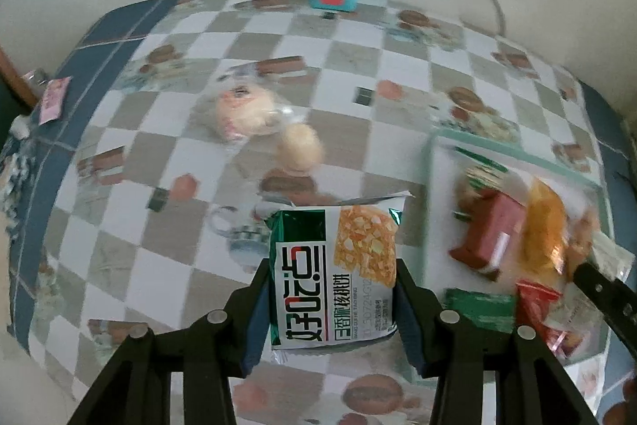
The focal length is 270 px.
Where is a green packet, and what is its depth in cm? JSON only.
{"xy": [333, 277], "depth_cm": 9.7}
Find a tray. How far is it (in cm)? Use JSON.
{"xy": [433, 175], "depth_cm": 25.1}
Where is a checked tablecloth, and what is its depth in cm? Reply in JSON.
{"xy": [163, 140], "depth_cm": 25.5}
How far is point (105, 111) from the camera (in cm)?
26.8
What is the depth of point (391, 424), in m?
0.170
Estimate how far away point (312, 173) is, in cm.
25.0
